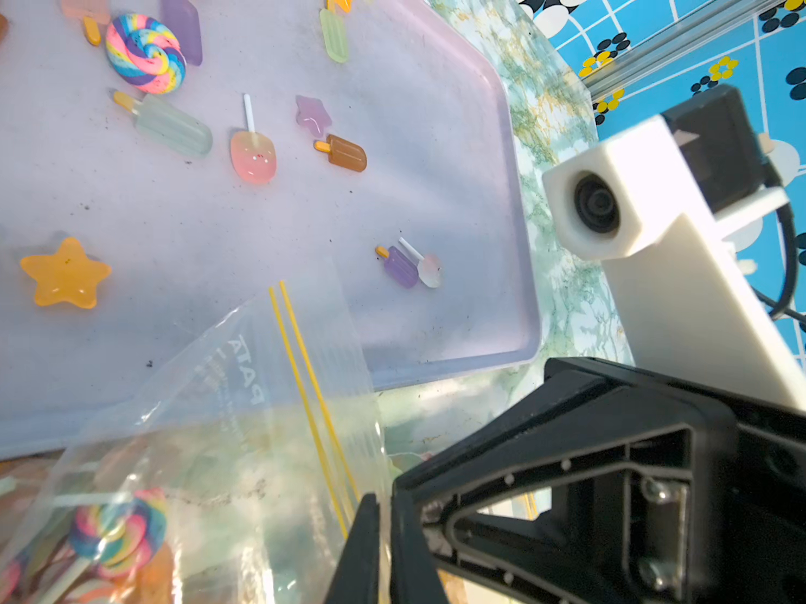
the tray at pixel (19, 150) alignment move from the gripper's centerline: Left 120mm; up 77mm
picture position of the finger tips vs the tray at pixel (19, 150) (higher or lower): Lower
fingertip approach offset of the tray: 68mm
